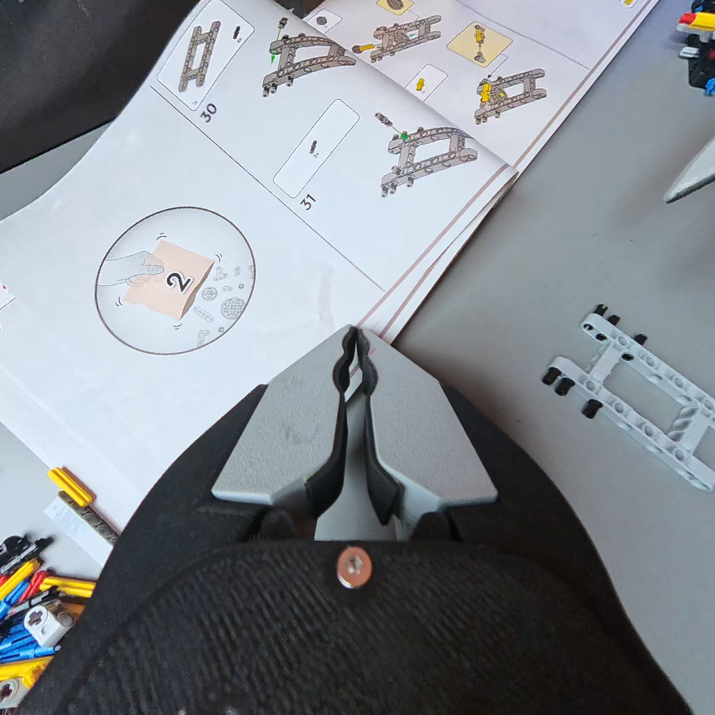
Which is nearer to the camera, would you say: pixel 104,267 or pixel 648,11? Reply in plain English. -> pixel 104,267
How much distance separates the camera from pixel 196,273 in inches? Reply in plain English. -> The camera is 6.3 inches from pixel 196,273.
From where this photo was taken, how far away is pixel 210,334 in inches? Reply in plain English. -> About 6.1 inches from the camera.
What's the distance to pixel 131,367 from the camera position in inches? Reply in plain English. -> Close to 5.9 inches.
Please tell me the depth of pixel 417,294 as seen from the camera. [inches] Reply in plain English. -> 6.0 inches or so.
